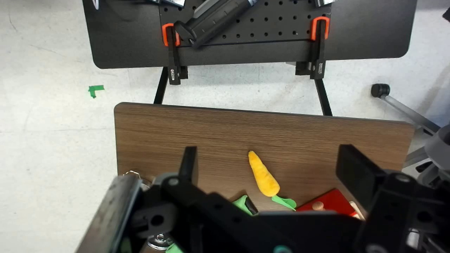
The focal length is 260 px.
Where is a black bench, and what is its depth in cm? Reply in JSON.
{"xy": [123, 42], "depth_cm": 50.5}
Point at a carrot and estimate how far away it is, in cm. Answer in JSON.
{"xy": [263, 175], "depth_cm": 53.4}
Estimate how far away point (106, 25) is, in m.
0.50
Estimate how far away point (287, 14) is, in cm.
47.7
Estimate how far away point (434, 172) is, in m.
1.01
